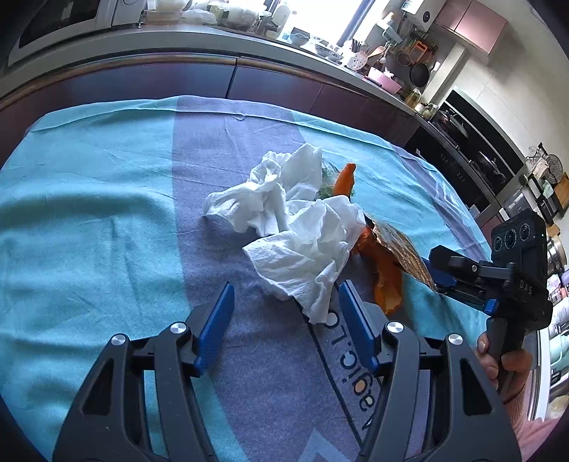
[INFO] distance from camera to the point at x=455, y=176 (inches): 44.5
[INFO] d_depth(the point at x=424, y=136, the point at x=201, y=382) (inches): 44.3
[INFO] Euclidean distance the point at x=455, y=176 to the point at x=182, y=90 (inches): 62.1
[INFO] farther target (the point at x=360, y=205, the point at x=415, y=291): point at x=360, y=205
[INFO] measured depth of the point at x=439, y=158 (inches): 46.7
